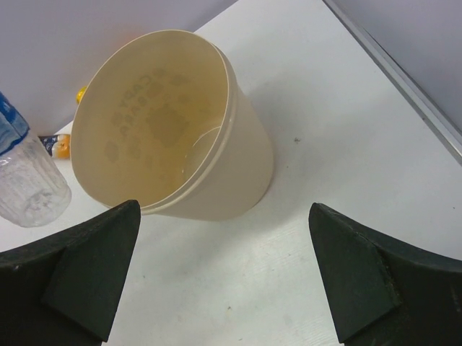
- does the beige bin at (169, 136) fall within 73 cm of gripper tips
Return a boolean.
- True
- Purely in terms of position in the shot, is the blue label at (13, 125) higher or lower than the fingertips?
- Higher.
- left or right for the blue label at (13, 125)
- Left.
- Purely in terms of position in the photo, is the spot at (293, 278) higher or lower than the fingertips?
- Lower.
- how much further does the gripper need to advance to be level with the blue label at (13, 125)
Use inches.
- 4.3 in.
